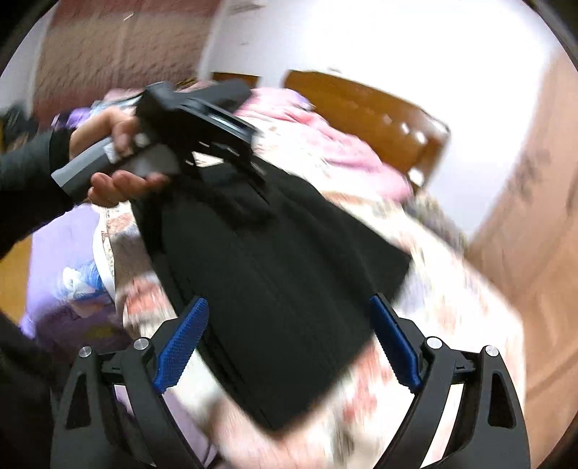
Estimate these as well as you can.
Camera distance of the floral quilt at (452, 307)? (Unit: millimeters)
287 mm.

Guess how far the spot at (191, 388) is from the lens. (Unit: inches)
5.2 in.

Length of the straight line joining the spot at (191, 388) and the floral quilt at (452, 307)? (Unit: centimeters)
37.8 cm.

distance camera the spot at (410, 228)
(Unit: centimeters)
46.1 cm.

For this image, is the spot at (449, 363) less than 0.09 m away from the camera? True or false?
True.

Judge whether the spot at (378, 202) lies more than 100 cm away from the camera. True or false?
False.

